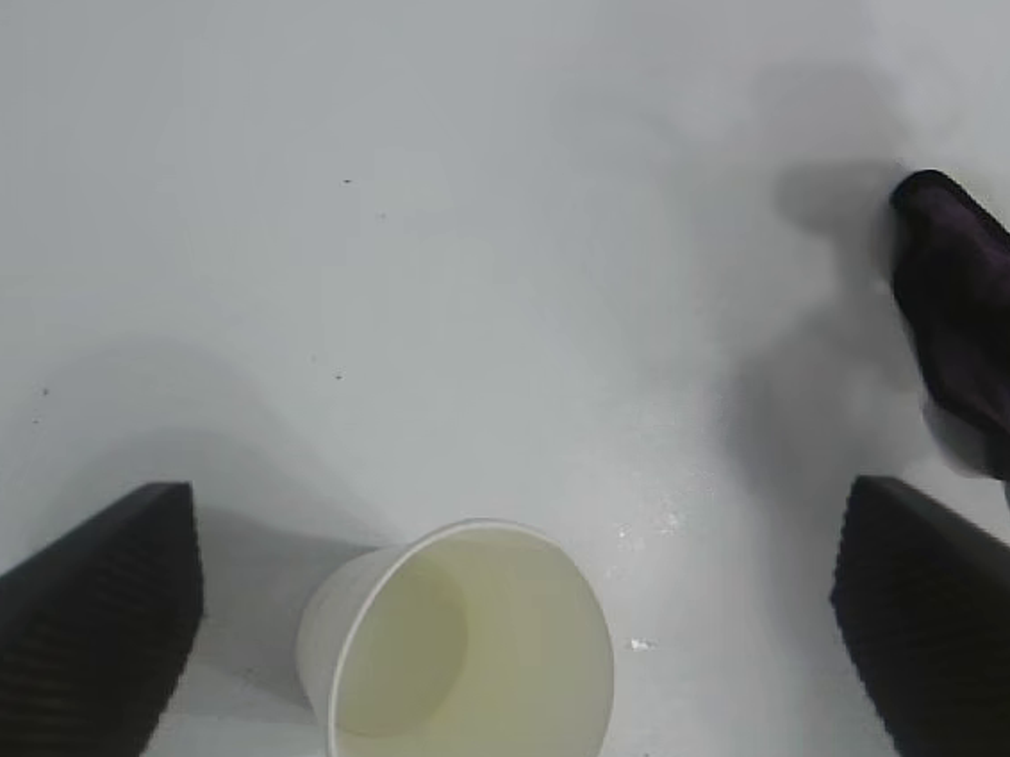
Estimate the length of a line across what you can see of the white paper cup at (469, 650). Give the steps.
Actual size ≈ 8.7 cm
Opposite edges: (297, 650), (611, 650)
Size in the image = 611 - 297 = 314 px
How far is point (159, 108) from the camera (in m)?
0.275
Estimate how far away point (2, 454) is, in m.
0.242
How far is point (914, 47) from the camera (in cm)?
42.4
